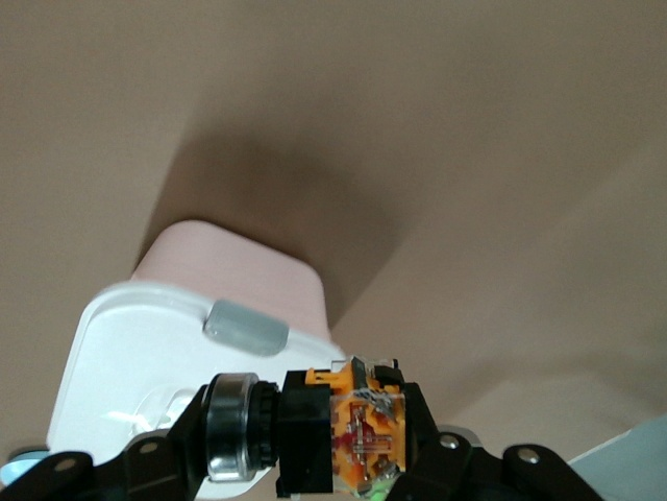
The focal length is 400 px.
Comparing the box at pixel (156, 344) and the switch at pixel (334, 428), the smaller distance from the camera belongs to the switch.
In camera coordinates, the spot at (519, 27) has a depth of 0.332 metres.
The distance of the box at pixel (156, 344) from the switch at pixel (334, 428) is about 0.250 metres.
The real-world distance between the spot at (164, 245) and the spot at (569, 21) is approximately 0.408 metres.
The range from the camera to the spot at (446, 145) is 0.395 metres.
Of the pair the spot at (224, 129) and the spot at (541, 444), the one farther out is the spot at (541, 444).
